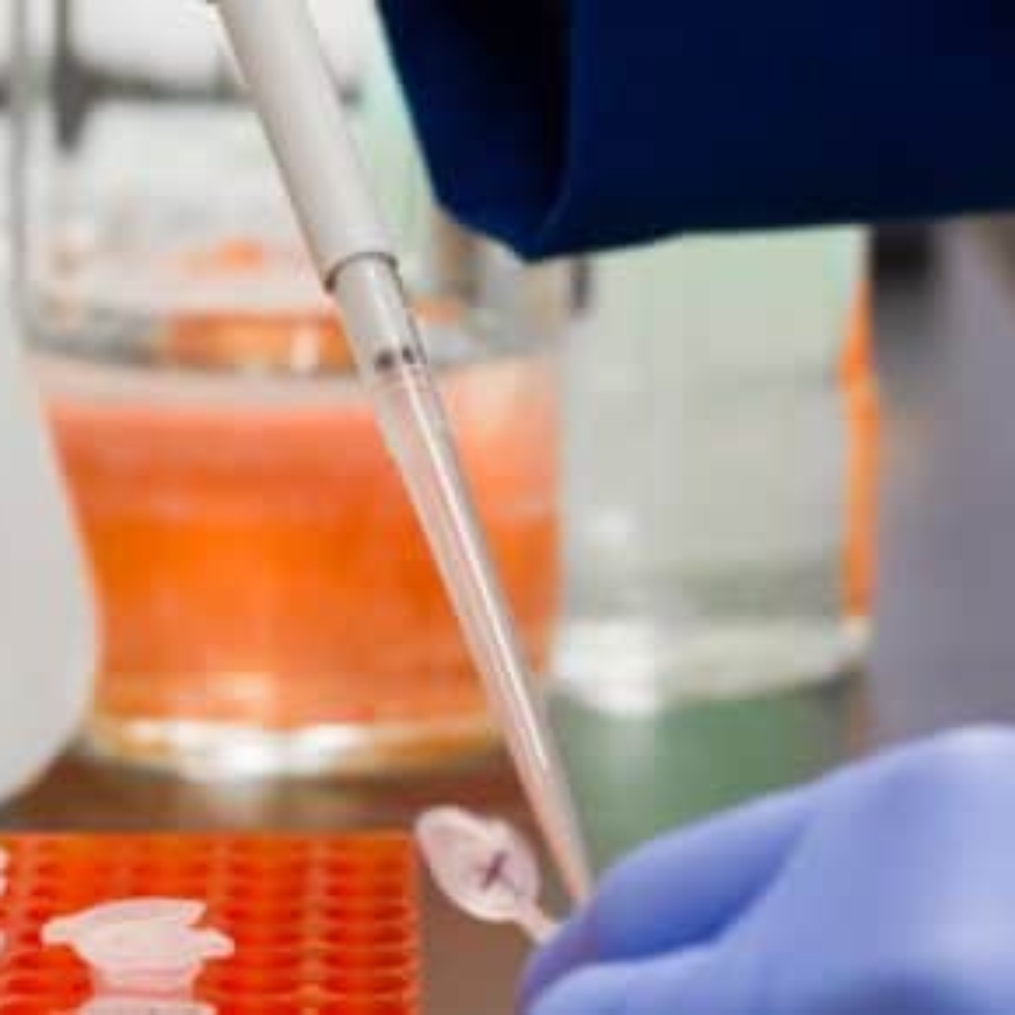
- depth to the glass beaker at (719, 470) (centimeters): 126.0
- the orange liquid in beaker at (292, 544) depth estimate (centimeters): 115.7
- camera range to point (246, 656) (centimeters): 116.1
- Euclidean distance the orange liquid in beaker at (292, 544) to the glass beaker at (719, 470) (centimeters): 14.0
